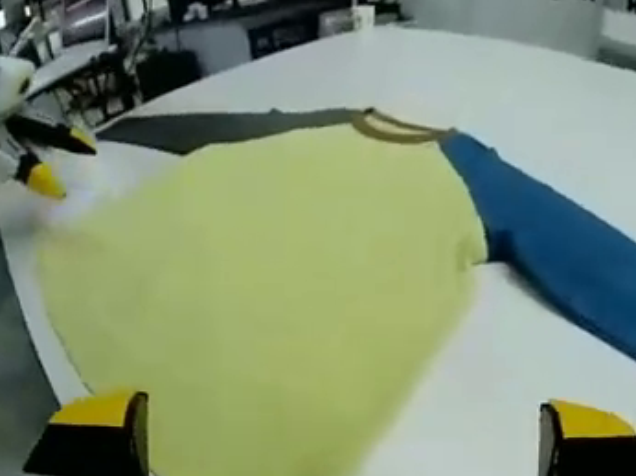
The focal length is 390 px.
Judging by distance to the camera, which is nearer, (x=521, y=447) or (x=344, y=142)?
(x=521, y=447)

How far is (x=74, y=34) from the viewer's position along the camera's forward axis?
0.745m

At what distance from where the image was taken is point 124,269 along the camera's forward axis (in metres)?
0.303

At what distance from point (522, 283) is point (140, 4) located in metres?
6.981

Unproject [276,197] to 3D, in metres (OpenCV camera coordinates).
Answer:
(-0.039, -0.037, 0.360)

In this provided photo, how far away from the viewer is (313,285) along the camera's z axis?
26.9 centimetres

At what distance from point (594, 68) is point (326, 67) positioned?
657 millimetres

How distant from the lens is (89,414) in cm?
8.5

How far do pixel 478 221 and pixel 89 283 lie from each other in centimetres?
33.0

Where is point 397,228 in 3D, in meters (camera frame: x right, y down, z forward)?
(0.063, -0.007, 0.304)

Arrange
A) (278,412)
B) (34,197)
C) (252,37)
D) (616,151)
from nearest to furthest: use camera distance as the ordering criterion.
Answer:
(278,412)
(616,151)
(34,197)
(252,37)

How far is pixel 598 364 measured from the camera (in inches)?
7.24

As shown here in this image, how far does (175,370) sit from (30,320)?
0.168 m

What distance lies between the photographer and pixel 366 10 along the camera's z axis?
0.999 metres

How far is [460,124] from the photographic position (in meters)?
0.461

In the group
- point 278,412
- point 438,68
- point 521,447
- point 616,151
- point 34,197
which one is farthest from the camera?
point 438,68

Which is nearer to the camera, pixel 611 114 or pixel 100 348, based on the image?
pixel 100 348

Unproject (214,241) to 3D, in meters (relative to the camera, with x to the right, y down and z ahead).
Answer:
(-0.087, 0.003, 0.320)

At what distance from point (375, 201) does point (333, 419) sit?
0.200 m

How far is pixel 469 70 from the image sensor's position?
65.7 cm

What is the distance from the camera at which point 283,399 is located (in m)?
0.202

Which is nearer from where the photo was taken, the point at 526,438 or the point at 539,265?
the point at 526,438

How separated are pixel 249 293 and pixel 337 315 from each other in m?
0.066
